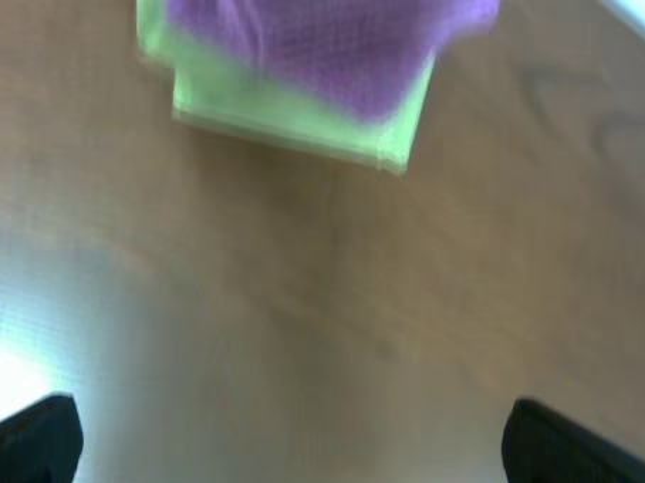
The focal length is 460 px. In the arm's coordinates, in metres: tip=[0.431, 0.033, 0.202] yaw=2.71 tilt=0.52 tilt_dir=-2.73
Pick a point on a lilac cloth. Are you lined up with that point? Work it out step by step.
Lilac cloth: pixel (348, 49)
Spot straight below the gripper: (165, 285)
Error right in the picture ≈ 0.077 m
Error up in the picture ≈ 0.126 m
Picture right, in the arm's axes = (cos(yaw), sin(yaw)) = (cos(2.71), sin(2.71)) = (-0.908, 0.418)
Picture up, in the arm's axes = (-sin(yaw), cos(yaw)) = (-0.418, -0.908)
Move = error right * picture right + error up * picture up = 0.077 * (-0.908, 0.418) + 0.126 * (-0.418, -0.908) = (-0.123, -0.082) m
Target = tip + move = (0.431, 0.033) + (-0.123, -0.082) = (0.308, -0.049) m
Length of the move = sqrt((-0.123)^2 + (-0.082)^2) = 0.148 m
Lined up (within 0.02 m)? 0.148 >= 0.02, so no
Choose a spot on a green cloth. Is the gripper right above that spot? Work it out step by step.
Green cloth: pixel (232, 100)
Spot straight below the gripper: (165, 285)
Error right in the picture ≈ 0.032 m
Error up in the picture ≈ 0.108 m
Picture right, in the arm's axes = (cos(yaw), sin(yaw)) = (cos(2.71), sin(2.71)) = (-0.908, 0.418)
Picture up, in the arm's axes = (-sin(yaw), cos(yaw)) = (-0.418, -0.908)
Move = error right * picture right + error up * picture up = 0.032 * (-0.908, 0.418) + 0.108 * (-0.418, -0.908) = (-0.074, -0.085) m
Target = tip + move = (0.431, 0.033) + (-0.074, -0.085) = (0.357, -0.052) m
Length of the move = sqrt((-0.074)^2 + (-0.085)^2) = 0.113 m
Lined up (within 0.02 m)? 0.113 >= 0.02, so no
